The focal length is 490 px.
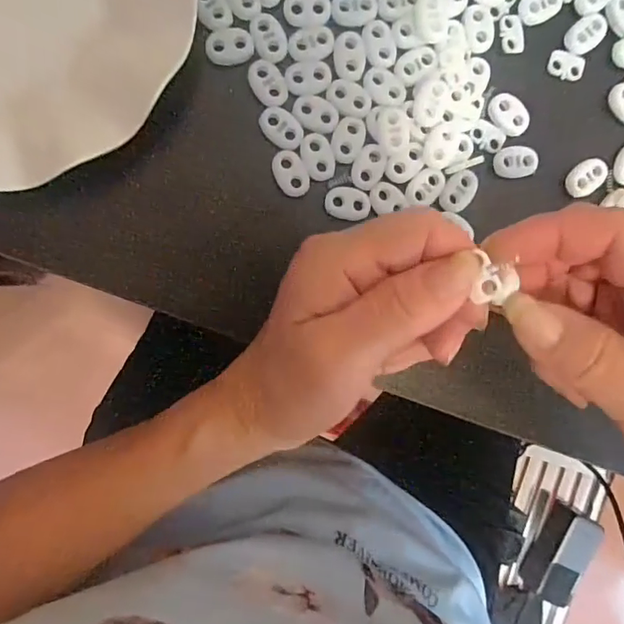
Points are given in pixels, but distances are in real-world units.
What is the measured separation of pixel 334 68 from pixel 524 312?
0.487 ft

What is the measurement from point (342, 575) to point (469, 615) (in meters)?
0.135

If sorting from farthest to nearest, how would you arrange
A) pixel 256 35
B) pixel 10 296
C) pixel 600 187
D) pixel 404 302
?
pixel 10 296 > pixel 600 187 > pixel 256 35 > pixel 404 302

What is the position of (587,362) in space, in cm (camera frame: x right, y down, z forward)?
(9.2, 1.7, 16.5)

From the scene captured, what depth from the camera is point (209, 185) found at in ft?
0.768

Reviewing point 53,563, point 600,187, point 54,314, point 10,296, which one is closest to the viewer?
point 53,563

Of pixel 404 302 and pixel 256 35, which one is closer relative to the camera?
pixel 404 302

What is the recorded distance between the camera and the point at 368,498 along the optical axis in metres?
0.331

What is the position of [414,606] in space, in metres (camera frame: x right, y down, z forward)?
(0.055, 0.158, 0.266)

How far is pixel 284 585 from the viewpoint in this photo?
0.775 feet

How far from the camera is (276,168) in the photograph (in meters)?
0.235

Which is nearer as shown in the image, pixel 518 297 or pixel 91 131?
pixel 518 297

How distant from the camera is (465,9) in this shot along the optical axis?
24.1 centimetres

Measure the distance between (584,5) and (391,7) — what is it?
0.331 ft

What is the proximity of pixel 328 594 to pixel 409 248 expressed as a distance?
177mm

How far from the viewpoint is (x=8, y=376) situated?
85.9 centimetres

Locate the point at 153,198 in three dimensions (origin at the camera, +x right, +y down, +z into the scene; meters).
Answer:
(-0.074, -0.053, 0.227)

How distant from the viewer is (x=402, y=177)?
24.3 centimetres

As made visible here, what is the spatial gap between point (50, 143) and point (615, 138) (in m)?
0.284

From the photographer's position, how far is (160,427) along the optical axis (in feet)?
0.696

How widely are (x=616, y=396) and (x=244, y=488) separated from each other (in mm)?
213

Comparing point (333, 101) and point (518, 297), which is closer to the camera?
point (518, 297)

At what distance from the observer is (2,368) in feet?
2.776
